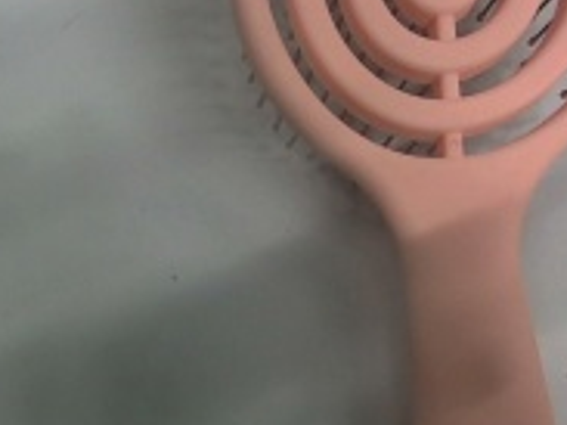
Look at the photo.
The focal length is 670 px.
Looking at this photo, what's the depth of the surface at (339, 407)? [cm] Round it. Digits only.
14
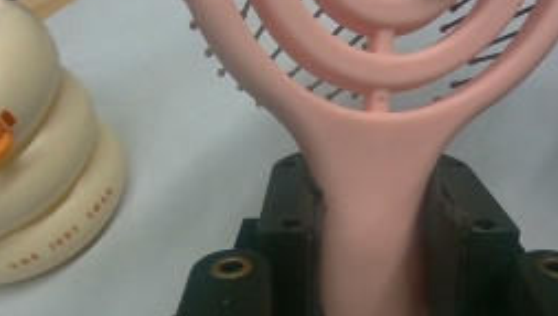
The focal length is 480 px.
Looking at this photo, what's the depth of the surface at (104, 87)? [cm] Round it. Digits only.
32
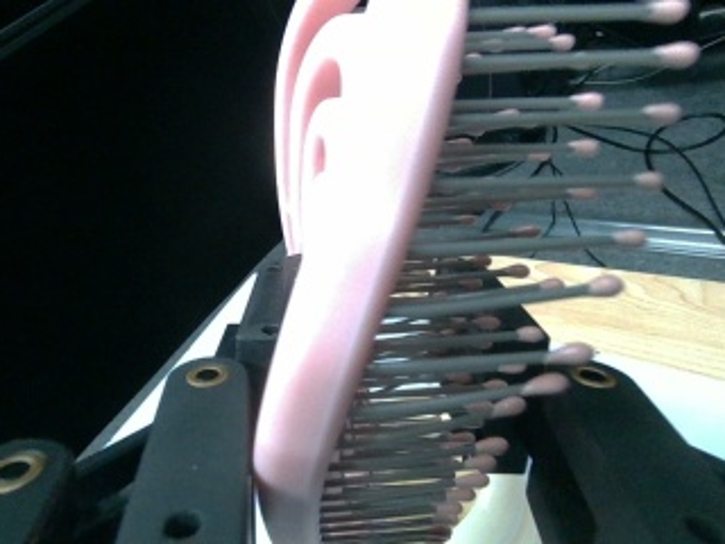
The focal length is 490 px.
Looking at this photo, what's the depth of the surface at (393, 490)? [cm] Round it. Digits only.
8
